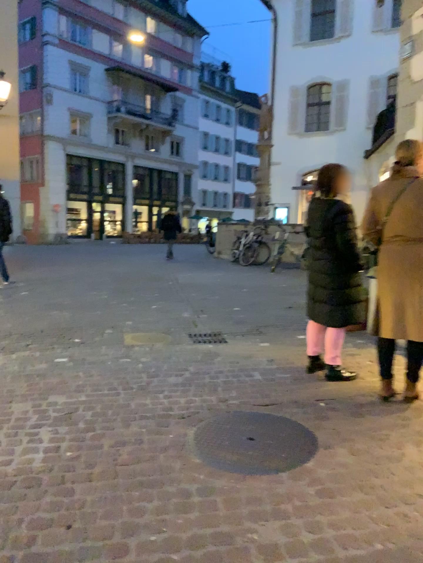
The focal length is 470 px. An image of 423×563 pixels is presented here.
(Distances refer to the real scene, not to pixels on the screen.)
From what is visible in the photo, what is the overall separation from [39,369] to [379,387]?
261 centimetres

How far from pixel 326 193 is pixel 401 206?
0.60 m

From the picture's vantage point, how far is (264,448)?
8.29 ft

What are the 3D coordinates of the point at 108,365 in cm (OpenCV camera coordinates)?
(-85, 75, 389)

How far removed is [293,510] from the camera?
1.98 m

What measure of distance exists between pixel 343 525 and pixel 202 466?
2.45 feet

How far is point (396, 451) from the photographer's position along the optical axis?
96.7 inches

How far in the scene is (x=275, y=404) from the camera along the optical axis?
311 cm

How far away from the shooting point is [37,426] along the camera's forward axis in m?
2.77

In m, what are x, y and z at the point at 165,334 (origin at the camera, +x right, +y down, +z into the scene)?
(-0.47, 0.61, 4.84)

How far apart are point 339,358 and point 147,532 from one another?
243cm

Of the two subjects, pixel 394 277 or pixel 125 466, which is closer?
pixel 125 466

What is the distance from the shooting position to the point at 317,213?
3.46 metres

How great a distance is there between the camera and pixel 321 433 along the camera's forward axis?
106 inches

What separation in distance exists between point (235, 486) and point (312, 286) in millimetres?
1768

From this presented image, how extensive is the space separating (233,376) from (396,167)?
6.29 ft

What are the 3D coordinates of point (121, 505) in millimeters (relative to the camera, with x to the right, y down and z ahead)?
(-385, 995, 2021)

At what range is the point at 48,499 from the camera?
6.82ft

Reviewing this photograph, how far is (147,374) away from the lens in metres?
3.69
